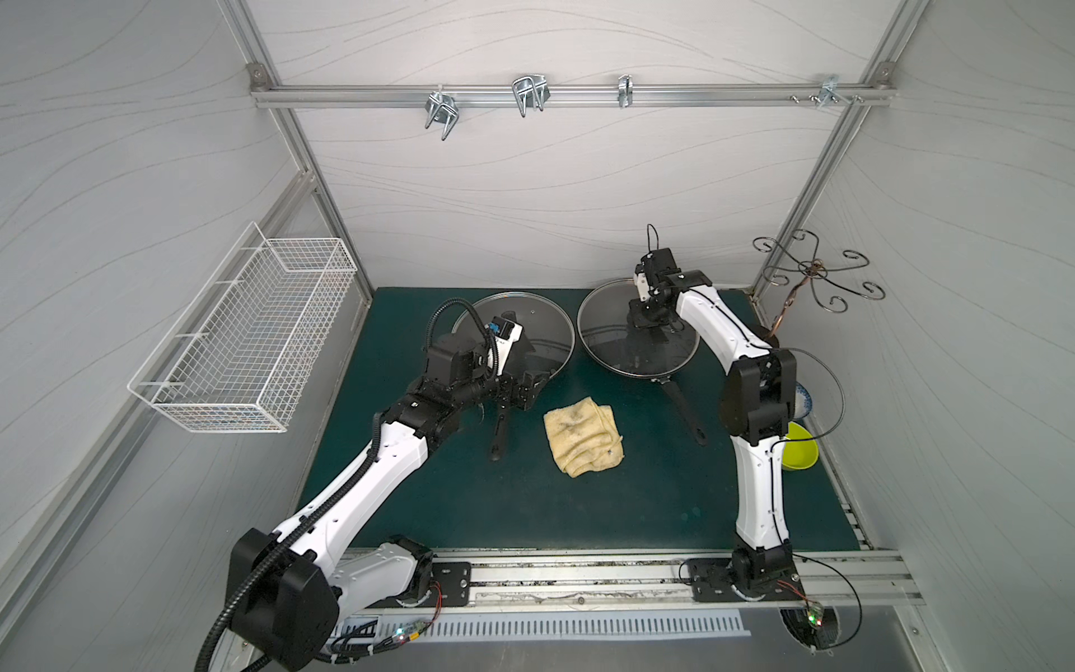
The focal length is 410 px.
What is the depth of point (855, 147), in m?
0.91
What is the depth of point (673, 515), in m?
0.83
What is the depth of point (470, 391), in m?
0.65
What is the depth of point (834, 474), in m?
0.93
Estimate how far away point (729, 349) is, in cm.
61.8
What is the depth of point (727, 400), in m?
0.61
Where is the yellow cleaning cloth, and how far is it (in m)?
(584, 437), 0.923 m
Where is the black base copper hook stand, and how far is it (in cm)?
(807, 266), 84.4 cm
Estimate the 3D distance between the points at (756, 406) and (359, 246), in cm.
104.3
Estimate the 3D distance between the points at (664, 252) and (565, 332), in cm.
32.6
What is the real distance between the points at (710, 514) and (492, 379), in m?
0.55
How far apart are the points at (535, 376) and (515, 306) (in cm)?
43.7
